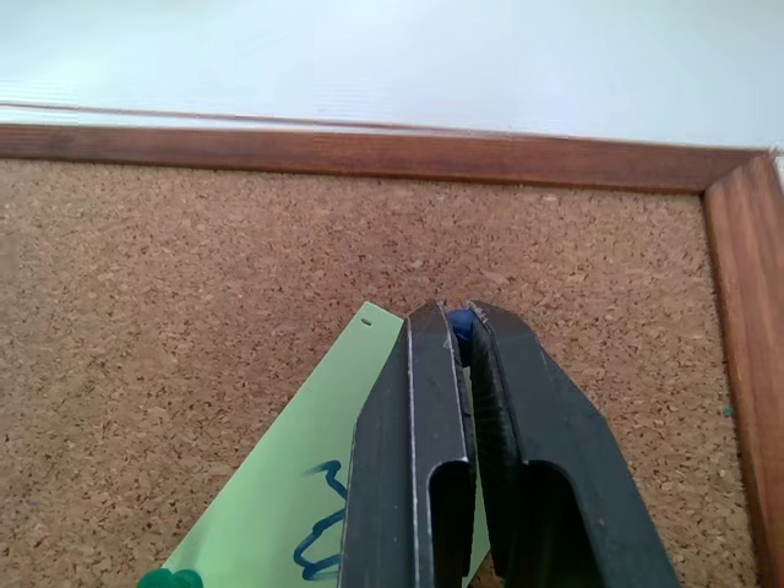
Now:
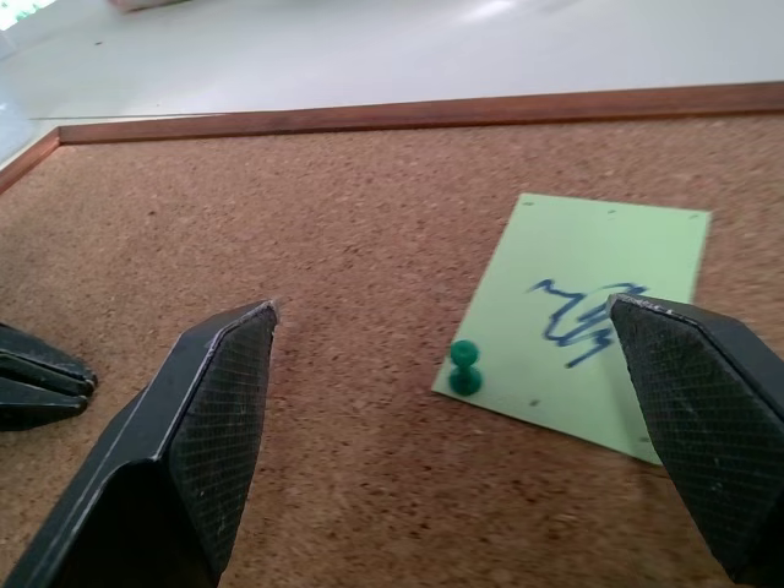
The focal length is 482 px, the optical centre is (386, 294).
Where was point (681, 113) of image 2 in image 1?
[512, 179]
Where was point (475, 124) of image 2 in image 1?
[284, 171]
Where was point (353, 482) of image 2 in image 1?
out of view
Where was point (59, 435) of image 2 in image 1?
out of view
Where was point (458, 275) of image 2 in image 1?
[213, 414]
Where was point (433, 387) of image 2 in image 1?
out of view
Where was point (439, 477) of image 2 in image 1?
out of view
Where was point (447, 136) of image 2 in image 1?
[249, 186]
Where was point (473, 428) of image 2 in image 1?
out of view
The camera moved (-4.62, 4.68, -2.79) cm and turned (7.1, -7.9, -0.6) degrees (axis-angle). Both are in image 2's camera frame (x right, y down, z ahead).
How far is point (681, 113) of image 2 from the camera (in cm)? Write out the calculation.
Same point in image 1: (512, 179)
Lens distortion: small
Corrected for the turn = (512, 179) rotated by (-7.1, 7.9, 0.6) degrees = (583, 239)
Shift in y = 239 - 113 = 126 px
Pixels from centre = 239 - 294 = -55 px
Depth = (focal length × move down - pixels from centre × move ahead) / shift = (482 × 4.68 - (-55) × (-2.79)) / 126 = (2255.76 - 153.45) / 126 = 2102.31 / 126 = 16.7 cm
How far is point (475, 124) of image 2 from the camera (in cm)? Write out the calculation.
Same point in image 1: (284, 171)
Lens distortion: small
Corrected for the turn = (284, 171) rotated by (-7.1, 7.9, 0.6) degrees = (354, 234)
Shift in x = 354 - 475 = -121 px
Pixels from centre = 354 - 386 = -32 px
Depth = (focal length × move right - pixels from centre × move ahead) / shift = (482 × (-4.62) - (-32) × (-2.79)) / (-121) = (-2226.84 - 89.28) / (-121) = -2316.12 / (-121) = 19.1 cm
